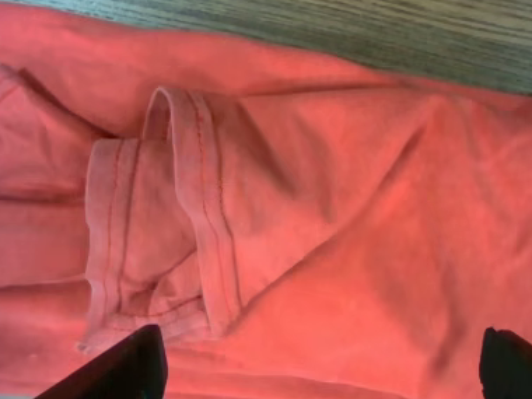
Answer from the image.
If we only count the gripper's forward direction, how far is the red cloth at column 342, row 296 from the fingertips?
Answer:
Looks like 86 mm.
Could you tell me how far to the left or right the red cloth is from the fingers?
Answer:
3 mm right or so.
